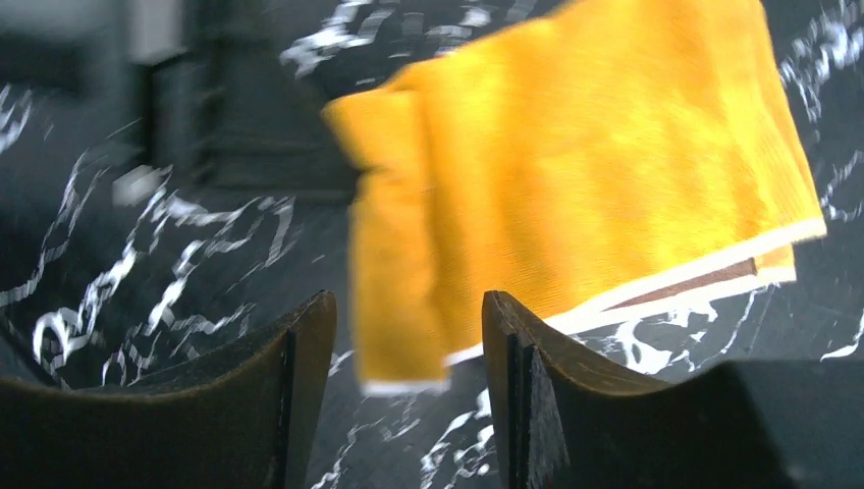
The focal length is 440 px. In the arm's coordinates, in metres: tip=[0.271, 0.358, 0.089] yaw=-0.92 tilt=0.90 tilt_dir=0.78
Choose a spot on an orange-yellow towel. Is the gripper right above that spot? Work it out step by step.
Orange-yellow towel: pixel (577, 153)
Spot straight below the gripper: (425, 290)
Offset right in the picture ≈ 0.064 m
Offset up in the picture ≈ 0.058 m
Picture right, in the arm's axes = (cos(yaw), sin(yaw)) = (cos(-0.92), sin(-0.92)) = (0.606, -0.796)
Picture up, in the arm's axes = (-sin(yaw), cos(yaw)) = (0.796, 0.606)
Move = offset right × picture right + offset up × picture up = 0.064 × (0.606, -0.796) + 0.058 × (0.796, 0.606) = (0.085, -0.016) m
Target = tip + move = (0.271, 0.358) + (0.085, -0.016) = (0.356, 0.342) m
Distance to move = √(0.085² + (-0.016)²) = 0.086 m
Lined up (within 0.02 m)? 0.086 ≥ 0.02, so no
